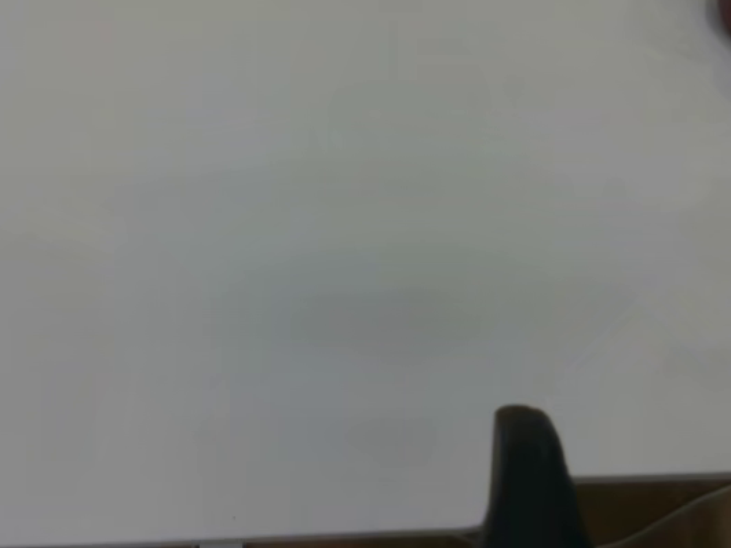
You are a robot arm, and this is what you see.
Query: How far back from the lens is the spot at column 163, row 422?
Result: The spot at column 163, row 422 sits about 47.1 cm away.
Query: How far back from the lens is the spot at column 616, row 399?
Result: The spot at column 616, row 399 sits about 47.1 cm away.
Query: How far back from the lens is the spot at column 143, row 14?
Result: The spot at column 143, row 14 sits about 59.2 cm away.
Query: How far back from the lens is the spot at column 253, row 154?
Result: The spot at column 253, row 154 sits about 54.3 cm away.
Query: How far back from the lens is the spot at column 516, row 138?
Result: The spot at column 516, row 138 sits about 54.4 cm away.
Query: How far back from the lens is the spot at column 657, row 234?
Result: The spot at column 657, row 234 sits about 51.3 cm away.
